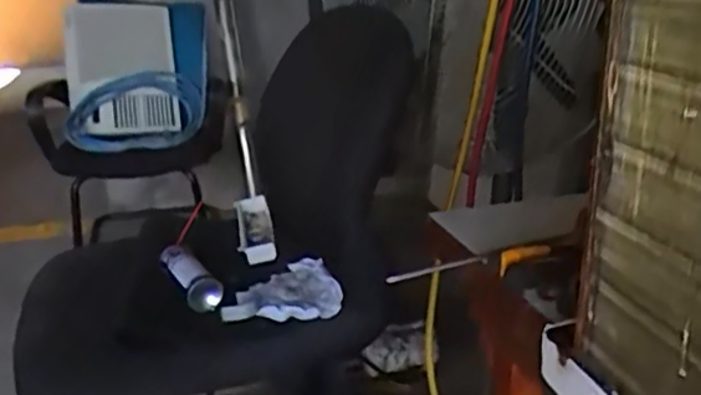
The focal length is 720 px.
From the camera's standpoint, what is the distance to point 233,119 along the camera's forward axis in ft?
7.726

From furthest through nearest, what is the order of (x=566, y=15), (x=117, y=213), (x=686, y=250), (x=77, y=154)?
(x=117, y=213), (x=77, y=154), (x=566, y=15), (x=686, y=250)

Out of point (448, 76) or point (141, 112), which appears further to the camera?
point (141, 112)

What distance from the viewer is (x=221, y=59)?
7.807 feet

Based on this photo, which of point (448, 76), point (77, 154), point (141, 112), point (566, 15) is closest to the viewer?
point (566, 15)

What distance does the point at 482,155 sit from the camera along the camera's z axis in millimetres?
1148

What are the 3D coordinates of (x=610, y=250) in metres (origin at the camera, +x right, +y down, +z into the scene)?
(0.146, 0.030, 0.406)

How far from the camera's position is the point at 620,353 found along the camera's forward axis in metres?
0.416

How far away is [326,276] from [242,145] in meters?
1.321

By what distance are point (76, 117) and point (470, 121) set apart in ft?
5.165

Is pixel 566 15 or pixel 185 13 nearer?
pixel 566 15

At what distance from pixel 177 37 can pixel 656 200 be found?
2.255m

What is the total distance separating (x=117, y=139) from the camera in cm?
233.2

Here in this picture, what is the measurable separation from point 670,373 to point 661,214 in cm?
8.4

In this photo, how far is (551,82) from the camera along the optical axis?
0.992 metres

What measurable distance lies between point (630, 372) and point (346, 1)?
908 millimetres

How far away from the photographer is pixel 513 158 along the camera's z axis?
1.113m

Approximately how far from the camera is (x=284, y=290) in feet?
3.523

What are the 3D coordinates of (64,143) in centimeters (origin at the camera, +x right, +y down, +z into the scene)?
(-85.6, -16.1, 215.8)

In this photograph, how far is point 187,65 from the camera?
2415 millimetres

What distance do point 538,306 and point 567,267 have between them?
4.8cm

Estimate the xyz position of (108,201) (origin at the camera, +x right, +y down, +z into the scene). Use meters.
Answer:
(-0.918, 0.017, 2.743)

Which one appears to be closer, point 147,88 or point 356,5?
point 356,5
